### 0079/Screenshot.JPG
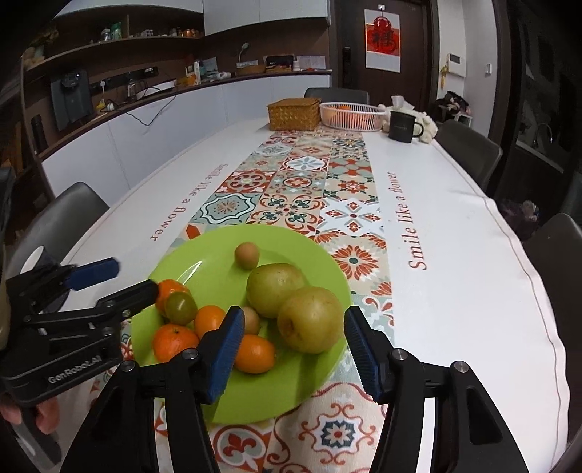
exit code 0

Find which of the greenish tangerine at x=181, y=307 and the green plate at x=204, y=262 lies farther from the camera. The green plate
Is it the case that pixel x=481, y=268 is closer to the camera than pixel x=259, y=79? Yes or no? Yes
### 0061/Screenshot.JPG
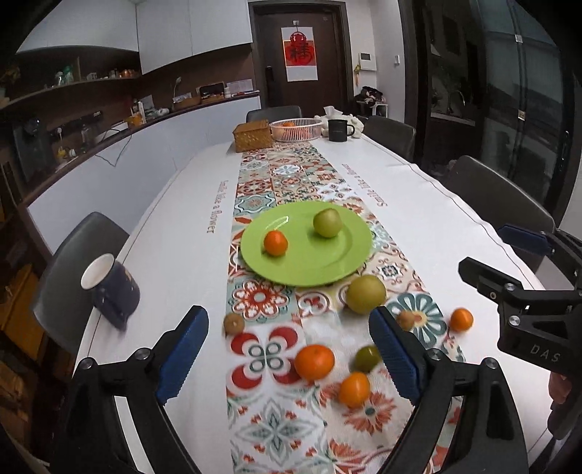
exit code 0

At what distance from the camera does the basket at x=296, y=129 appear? Roughly 34.9 inches
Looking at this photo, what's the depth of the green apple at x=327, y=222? Roughly 14.3 inches
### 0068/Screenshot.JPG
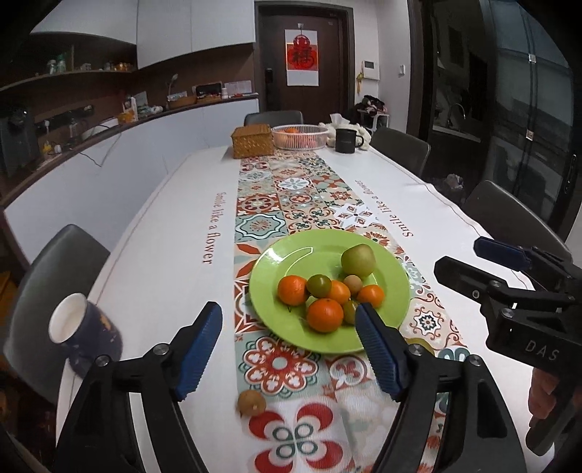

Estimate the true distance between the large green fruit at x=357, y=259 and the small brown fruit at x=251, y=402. Roughly 8.4 inches
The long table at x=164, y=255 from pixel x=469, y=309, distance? Roughly 21.0 inches
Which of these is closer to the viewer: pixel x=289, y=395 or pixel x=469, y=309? Pixel x=289, y=395
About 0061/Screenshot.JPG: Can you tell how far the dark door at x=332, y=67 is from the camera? Roughly 71.2 inches
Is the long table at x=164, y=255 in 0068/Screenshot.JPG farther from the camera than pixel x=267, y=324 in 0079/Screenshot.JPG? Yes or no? Yes
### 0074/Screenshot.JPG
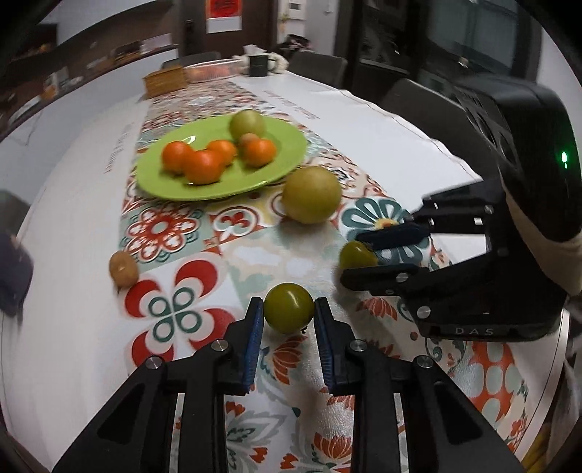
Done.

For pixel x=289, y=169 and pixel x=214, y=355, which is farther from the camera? Pixel x=289, y=169
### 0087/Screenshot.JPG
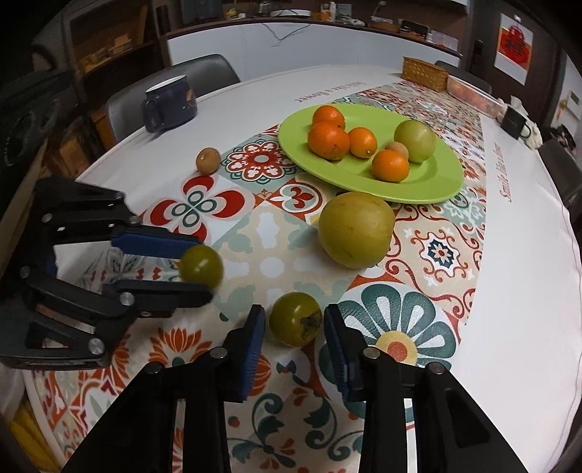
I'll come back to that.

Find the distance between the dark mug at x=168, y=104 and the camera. Roughly 10.6 inches
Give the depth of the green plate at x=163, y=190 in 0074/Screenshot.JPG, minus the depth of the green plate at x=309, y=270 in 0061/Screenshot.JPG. -5.2 inches
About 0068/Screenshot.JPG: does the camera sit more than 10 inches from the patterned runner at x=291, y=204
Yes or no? Yes
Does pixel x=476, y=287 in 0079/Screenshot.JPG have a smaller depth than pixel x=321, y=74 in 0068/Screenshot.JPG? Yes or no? Yes
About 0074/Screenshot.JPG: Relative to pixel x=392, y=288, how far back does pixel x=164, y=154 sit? Roughly 3.5 inches
